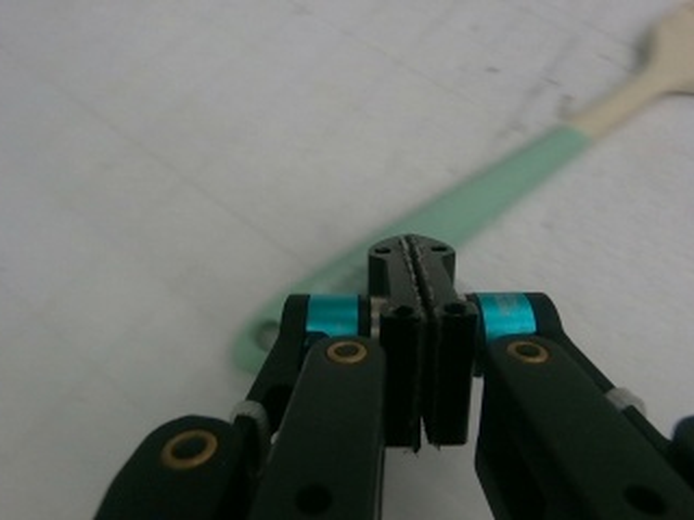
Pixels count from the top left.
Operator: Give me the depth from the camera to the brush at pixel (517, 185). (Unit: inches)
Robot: 5.0 inches
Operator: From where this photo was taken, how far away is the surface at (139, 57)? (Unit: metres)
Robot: 0.144 metres
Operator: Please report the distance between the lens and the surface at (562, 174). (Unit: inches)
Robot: 5.1 inches
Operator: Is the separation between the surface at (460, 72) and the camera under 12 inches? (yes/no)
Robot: Yes
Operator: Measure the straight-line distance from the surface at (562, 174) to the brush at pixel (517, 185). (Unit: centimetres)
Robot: 1.4 centimetres
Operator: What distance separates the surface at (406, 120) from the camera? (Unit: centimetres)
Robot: 13.6 centimetres
